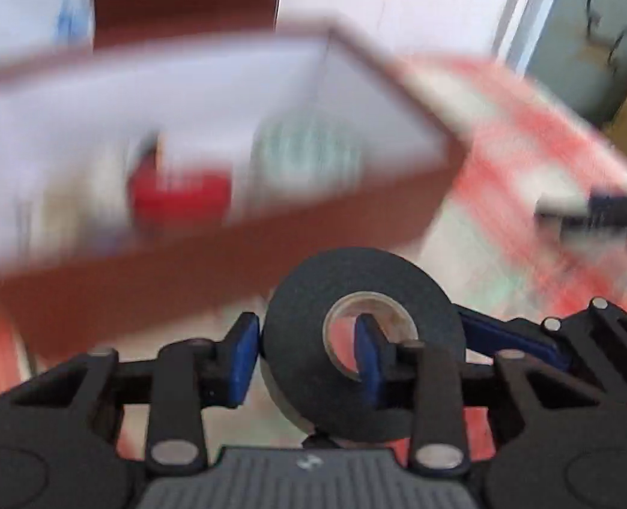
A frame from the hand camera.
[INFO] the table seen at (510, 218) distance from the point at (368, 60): 19.6 centimeters
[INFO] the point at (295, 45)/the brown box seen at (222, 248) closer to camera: the brown box seen at (222, 248)
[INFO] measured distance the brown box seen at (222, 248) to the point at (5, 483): 16.6 centimeters
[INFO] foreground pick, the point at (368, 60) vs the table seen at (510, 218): the point at (368, 60)
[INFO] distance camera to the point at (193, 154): 36.4 centimeters
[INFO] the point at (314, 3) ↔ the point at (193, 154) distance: 27.9 centimeters
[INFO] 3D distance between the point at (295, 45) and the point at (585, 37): 89.7 centimeters
